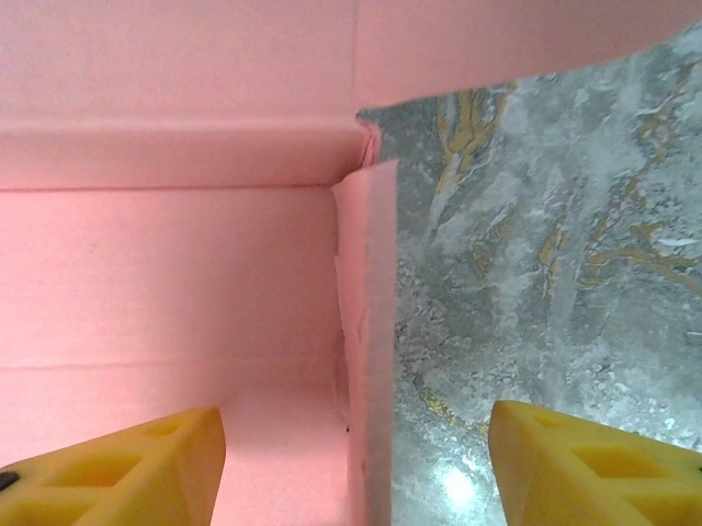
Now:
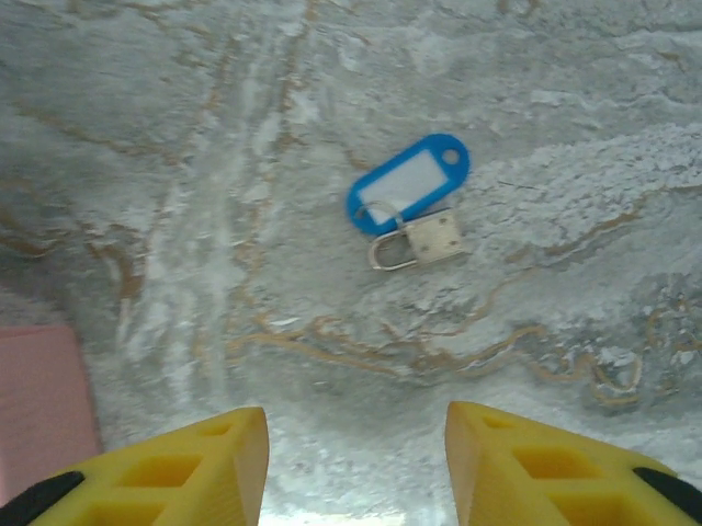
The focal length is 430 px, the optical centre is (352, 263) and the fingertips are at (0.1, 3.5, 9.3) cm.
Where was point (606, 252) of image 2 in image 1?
out of view
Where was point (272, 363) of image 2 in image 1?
[642, 295]
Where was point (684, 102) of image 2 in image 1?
out of view
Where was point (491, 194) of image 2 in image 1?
out of view
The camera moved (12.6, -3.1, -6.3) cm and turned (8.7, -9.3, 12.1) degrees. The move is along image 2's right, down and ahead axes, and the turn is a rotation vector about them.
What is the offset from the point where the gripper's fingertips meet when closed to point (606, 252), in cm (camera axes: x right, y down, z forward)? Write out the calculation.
Match in image 1: out of view, so can't triangulate
Depth: about 15.1 cm
Right of the camera = (x - centre x) * depth / focal length = (606 - 352) * 15.1 / 430 = 8.9 cm
Down from the camera = (y - centre y) * depth / focal length = (252 - 263) * 15.1 / 430 = -0.4 cm
From the fingertips = (right, down, depth) - fingertips = (8.9, -0.4, 15.1) - (0.1, 3.5, 9.3) = (8.8, -3.9, 5.8) cm
Would closing now pinch that exact spot? no
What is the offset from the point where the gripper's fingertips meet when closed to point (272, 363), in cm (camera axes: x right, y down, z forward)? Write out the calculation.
Match in image 1: (642, 295)
Lens distortion: small
Corrected for the turn = (642, 295) rotated by (-8.7, 9.3, -12.1) degrees = (770, 291)
Shift in x = 770 - 272 = 498 px
Pixels from centre = 770 - 352 = 418 px
Depth = (focal length * move right - pixels from centre * move ahead) / shift = (430 * 12.6 - 418 * (-6.3)) / 498 = (5418 - (-2633.4)) / 498 = 8051.4 / 498 = 16.2 cm
Right of the camera = (x - centre x) * depth / focal length = (272 - 352) * 16.2 / 430 = -3.0 cm
Down from the camera = (y - centre y) * depth / focal length = (363 - 263) * 16.2 / 430 = 3.8 cm
From the fingertips = (right, down, depth) - fingertips = (-3.0, 3.8, 16.2) - (0.1, 3.5, 9.3) = (-3.1, 0.3, 6.9) cm
Would closing now pinch that exact spot? no
